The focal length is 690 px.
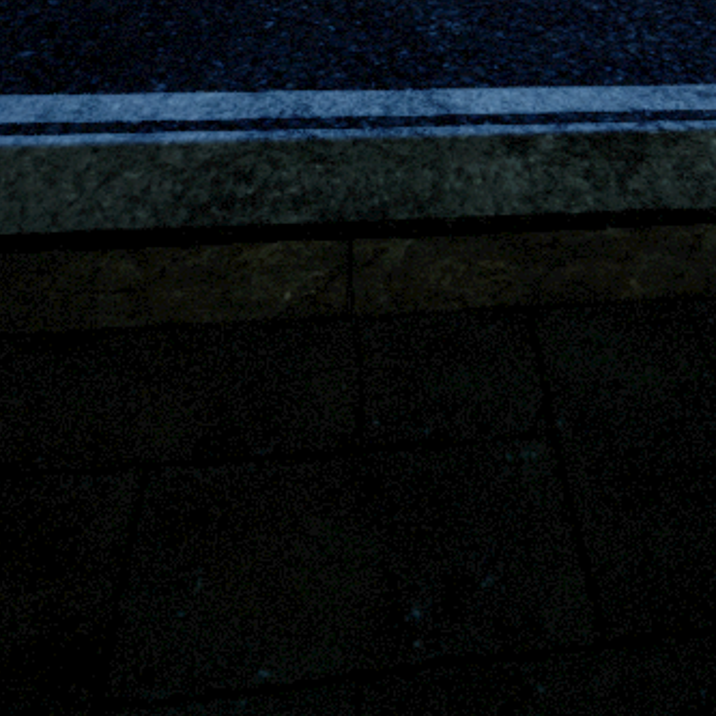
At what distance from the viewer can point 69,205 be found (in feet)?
6.88

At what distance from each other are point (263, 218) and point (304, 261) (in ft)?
0.94

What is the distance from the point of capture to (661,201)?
6.50 ft

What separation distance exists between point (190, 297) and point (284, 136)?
76cm

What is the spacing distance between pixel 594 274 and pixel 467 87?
105 cm

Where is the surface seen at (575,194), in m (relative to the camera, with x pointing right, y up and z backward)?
(0.67, 0.51, -2.02)

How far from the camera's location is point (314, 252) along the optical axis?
185 cm

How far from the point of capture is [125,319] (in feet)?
5.72

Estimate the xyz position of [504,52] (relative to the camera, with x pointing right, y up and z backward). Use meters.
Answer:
(0.58, 1.23, -2.56)

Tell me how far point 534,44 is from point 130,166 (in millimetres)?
1625

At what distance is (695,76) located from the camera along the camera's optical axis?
2394mm

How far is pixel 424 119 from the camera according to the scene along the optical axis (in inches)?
89.5

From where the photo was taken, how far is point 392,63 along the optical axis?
2531mm

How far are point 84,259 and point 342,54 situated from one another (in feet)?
4.32

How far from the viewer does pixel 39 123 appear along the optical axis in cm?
235

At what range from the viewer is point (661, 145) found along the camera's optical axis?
6.95 ft

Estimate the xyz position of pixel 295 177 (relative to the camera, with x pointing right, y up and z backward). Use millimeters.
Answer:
(-190, 561, -2106)
